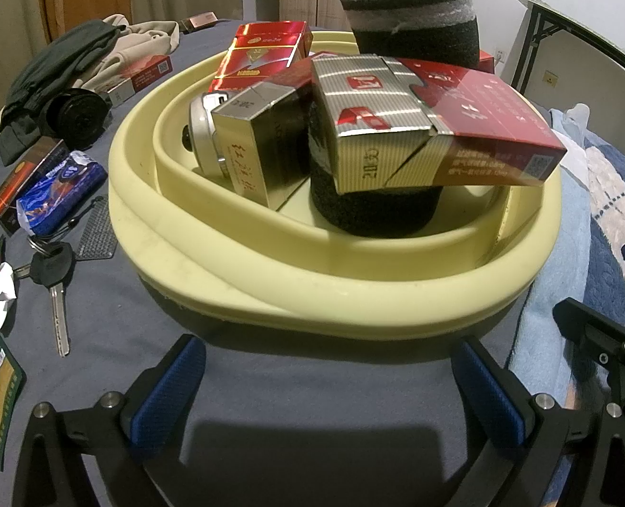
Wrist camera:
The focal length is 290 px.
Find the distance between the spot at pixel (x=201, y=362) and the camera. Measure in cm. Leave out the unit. 9.9
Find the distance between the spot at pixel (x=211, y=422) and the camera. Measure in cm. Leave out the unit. 9.0
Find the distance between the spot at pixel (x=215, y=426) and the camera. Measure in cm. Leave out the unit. 8.9
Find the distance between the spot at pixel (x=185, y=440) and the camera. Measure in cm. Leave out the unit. 8.5
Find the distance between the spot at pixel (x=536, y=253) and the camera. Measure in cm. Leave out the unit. 8.8
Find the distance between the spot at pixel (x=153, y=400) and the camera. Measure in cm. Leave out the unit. 6.9
